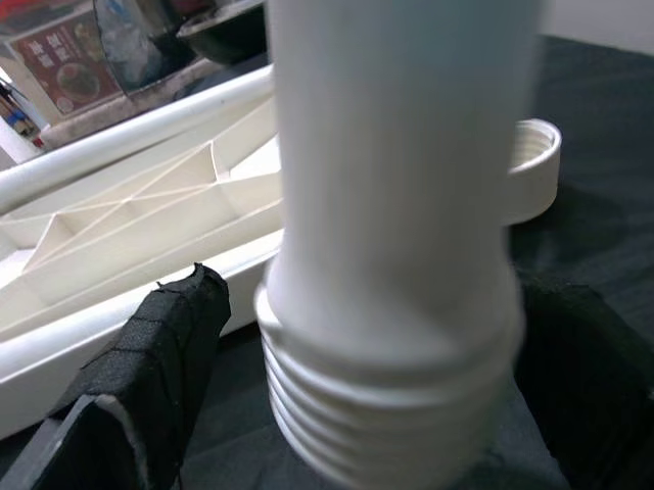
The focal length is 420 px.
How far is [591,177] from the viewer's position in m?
0.21

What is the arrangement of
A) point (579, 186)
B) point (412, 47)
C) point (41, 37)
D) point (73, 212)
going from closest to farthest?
point (412, 47) → point (579, 186) → point (73, 212) → point (41, 37)

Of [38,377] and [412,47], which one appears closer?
[412,47]

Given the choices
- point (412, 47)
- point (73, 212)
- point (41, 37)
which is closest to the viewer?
point (412, 47)

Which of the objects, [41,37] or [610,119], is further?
[41,37]

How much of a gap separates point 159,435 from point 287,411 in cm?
2.0

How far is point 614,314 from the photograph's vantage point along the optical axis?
6.9cm

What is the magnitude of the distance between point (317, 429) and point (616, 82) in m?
0.31

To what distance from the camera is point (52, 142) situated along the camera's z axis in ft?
3.23

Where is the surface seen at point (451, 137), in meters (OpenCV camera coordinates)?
(0.014, -0.013, 0.049)

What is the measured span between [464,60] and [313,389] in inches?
1.95

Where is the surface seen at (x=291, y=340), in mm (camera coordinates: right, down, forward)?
(-6, 14, 62)

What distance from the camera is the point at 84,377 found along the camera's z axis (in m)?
0.06

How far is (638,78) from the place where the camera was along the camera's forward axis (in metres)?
0.27

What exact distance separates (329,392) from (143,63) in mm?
1128

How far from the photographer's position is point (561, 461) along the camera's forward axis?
0.07 meters

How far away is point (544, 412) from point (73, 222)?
1.259 feet

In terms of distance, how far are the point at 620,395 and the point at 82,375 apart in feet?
0.26

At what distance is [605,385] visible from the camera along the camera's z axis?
0.06 m

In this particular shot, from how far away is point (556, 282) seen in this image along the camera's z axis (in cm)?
7.8

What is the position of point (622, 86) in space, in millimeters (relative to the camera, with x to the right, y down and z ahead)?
(187, -102, 266)

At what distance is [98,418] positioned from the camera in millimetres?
57
